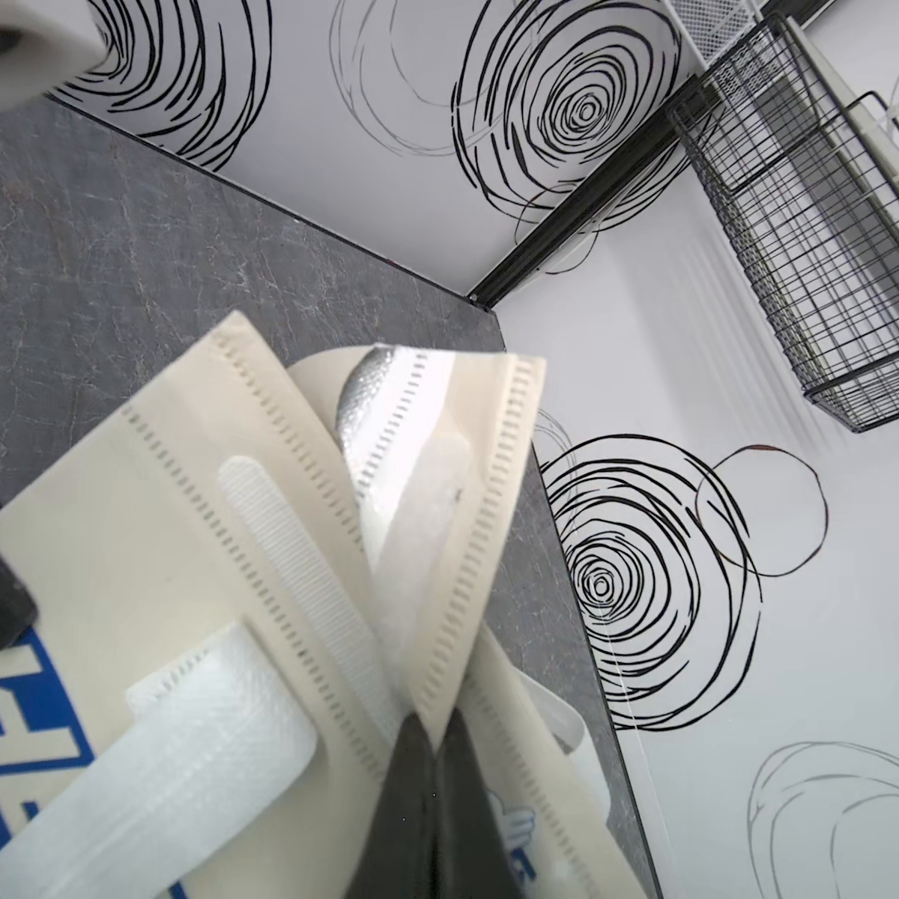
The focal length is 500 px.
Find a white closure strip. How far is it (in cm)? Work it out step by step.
Position in the image: (219, 747)
Edge pixels: (102, 753), (208, 857)
Apparent size = sqrt((208 - 102)^2 + (857 - 753)^2) = 148 px
True size ≈ 2.9 cm
Depth = focal length * true size / apparent size = 500 * 2.9 / 148 = 9.8 cm
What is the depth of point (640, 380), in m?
0.616
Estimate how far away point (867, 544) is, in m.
0.443
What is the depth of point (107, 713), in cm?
11.0
